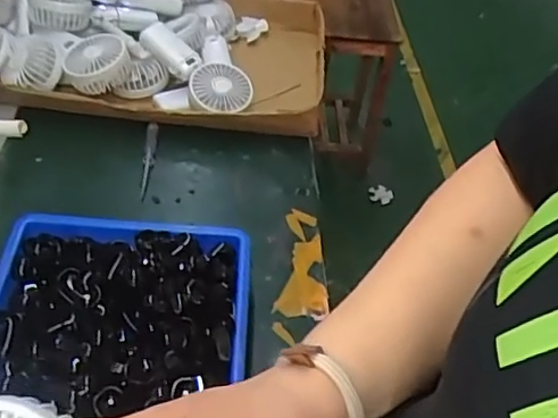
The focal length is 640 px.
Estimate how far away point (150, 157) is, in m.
0.834
